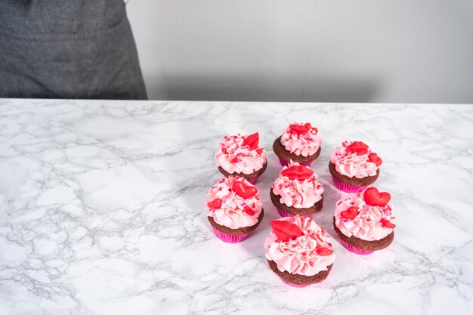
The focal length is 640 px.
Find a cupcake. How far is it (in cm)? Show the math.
Position in the image: (298, 251)
Edges: (275, 220), (322, 280)
Size in the image = sqrt((322 - 275)^2 + (280 - 220)^2) = 76 px
True size: about 8.4 cm
Distance = focal length * true size / size in the image = 640 * 8.4 / 76 = 70.7 cm
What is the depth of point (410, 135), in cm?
95.9
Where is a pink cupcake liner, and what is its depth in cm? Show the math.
Position in the image: (230, 236)
Edges: (214, 232), (245, 239)
Size in the image = sqrt((245 - 214)^2 + (239 - 232)^2) = 32 px
True size: about 3.9 cm
Distance = focal length * true size / size in the image = 640 * 3.9 / 32 = 78.0 cm
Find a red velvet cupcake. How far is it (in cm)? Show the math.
Position in the image: (297, 191)
Edges: (284, 166), (310, 214)
Size in the image = sqrt((310 - 284)^2 + (214 - 166)^2) = 55 px
True size: about 6.7 cm
Distance = focal length * true size / size in the image = 640 * 6.7 / 55 = 78.0 cm
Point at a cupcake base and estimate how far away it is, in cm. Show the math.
Position in the image: (299, 277)
Edges: (269, 267), (326, 278)
Size in the image = sqrt((326 - 269)^2 + (278 - 267)^2) = 58 px
True size: about 6.3 cm
Distance = focal length * true size / size in the image = 640 * 6.3 / 58 = 69.5 cm
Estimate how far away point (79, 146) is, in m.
0.93
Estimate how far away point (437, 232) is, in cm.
78.7
